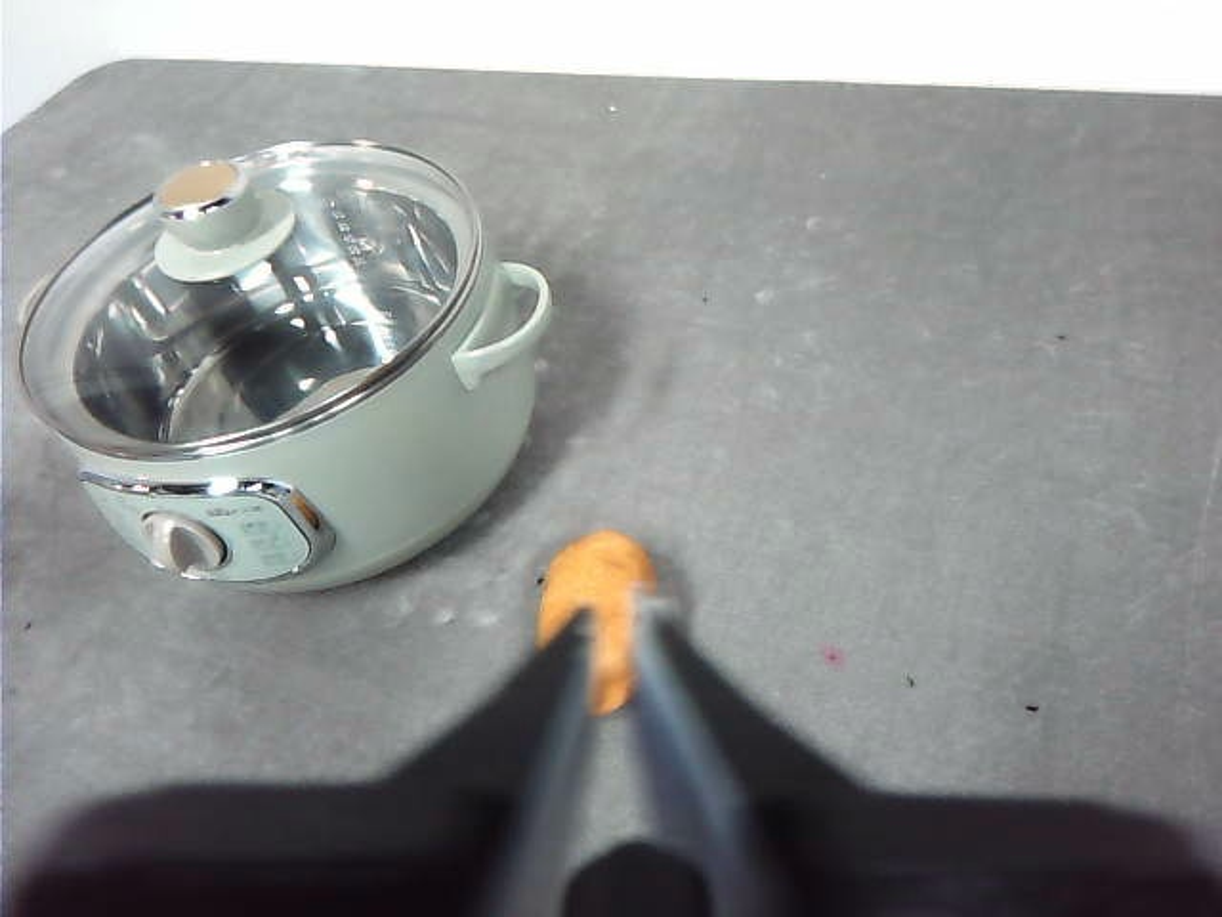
Determine the length of the lid.

23.7 centimeters, roughly.

What depth does the camera see the lid at?

53.1 centimeters or so.

